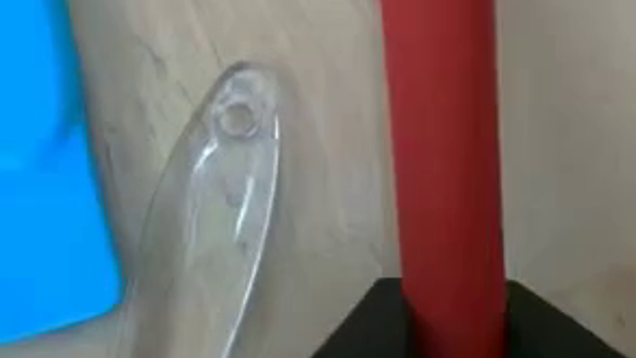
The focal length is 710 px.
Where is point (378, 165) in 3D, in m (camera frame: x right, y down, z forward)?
(0.009, -0.002, 0.106)

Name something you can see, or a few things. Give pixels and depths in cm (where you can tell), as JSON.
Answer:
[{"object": "red handle", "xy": [435, 261], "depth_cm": 8.5}, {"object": "clear handle", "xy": [209, 226]}]

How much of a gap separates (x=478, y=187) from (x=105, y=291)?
55mm

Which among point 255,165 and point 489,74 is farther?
point 255,165

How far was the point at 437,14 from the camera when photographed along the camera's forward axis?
0.266 feet

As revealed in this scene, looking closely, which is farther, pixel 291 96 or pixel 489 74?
pixel 291 96

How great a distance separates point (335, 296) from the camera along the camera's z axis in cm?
10.4

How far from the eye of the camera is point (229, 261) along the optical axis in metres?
0.105

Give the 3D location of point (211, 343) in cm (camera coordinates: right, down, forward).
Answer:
(-1.5, 2.4, 10.3)

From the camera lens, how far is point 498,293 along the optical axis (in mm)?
87

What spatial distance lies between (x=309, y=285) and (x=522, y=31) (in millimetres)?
51

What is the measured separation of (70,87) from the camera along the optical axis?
0.350 ft

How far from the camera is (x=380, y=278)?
0.104 metres

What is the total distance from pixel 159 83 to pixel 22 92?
1.9 centimetres

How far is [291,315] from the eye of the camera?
4.07 inches

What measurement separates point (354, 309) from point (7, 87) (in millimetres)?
59

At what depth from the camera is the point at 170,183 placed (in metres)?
0.107
